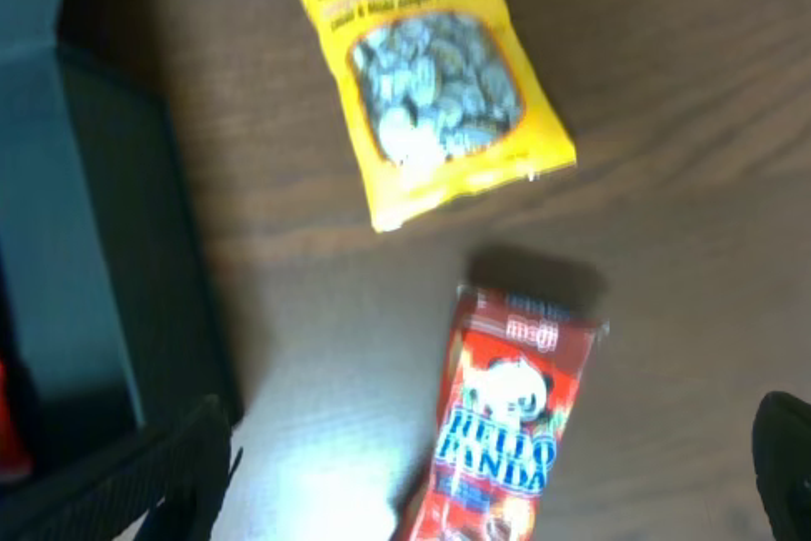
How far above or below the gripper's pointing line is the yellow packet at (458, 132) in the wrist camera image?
up: 0.3 inches
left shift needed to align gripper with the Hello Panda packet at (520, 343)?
no
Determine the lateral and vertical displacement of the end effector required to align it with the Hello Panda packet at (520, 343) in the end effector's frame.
right: 0.6 inches, then down: 3.0 inches
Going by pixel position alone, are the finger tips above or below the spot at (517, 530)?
above
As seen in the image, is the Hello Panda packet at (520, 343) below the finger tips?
no
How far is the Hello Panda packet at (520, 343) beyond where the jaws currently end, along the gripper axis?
5.3 inches
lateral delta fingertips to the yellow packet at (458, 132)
left: 0.6 inches
